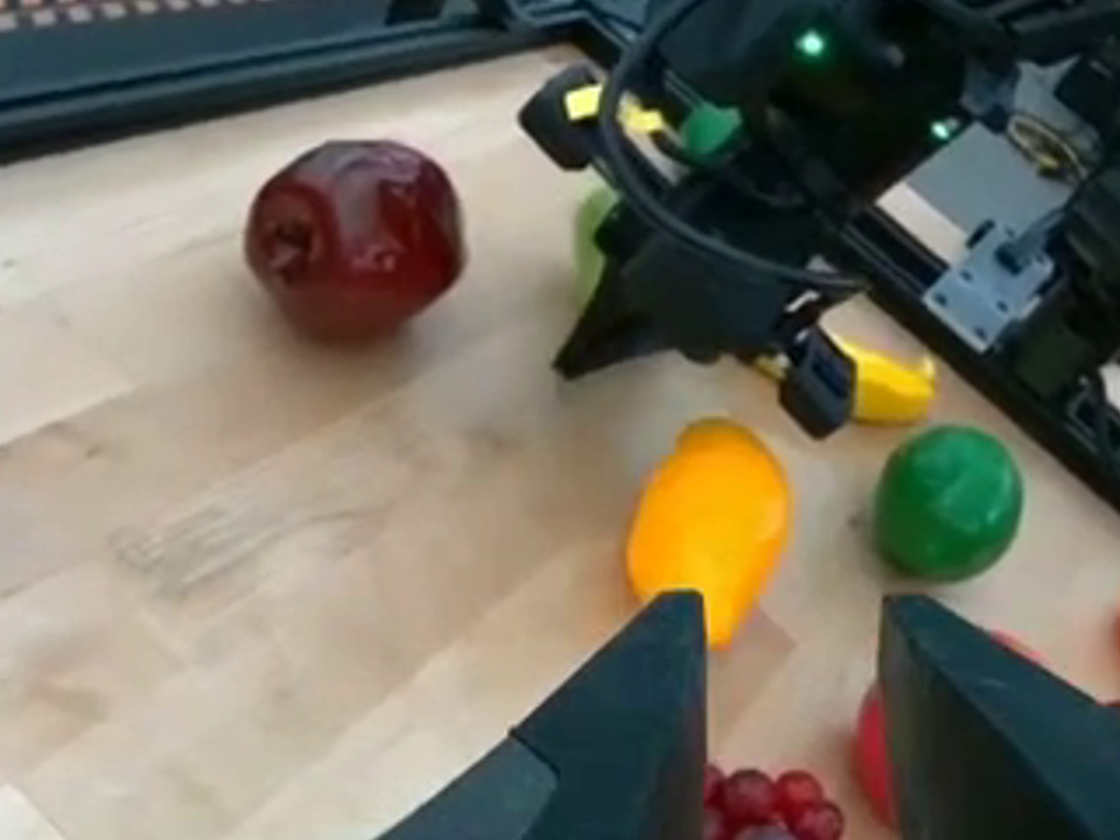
Estimate the red apple at (351, 215)'s real width, not how big it looks in the image. Answer in cm. 8.1 cm.
